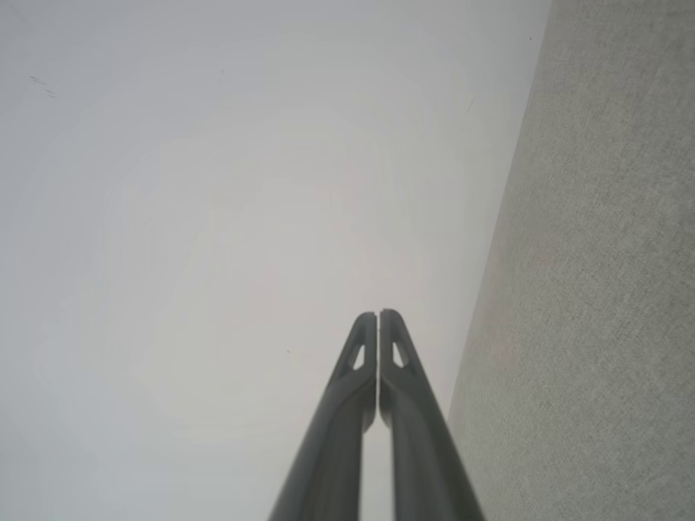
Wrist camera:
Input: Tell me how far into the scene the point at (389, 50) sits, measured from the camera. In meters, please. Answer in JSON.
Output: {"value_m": 0.464}
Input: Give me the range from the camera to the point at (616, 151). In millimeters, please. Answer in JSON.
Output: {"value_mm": 189}
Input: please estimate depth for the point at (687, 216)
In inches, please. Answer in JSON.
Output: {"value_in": 5.6}
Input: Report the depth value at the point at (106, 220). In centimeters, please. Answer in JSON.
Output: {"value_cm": 56.1}
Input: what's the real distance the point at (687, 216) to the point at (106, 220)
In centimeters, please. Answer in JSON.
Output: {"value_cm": 66.7}
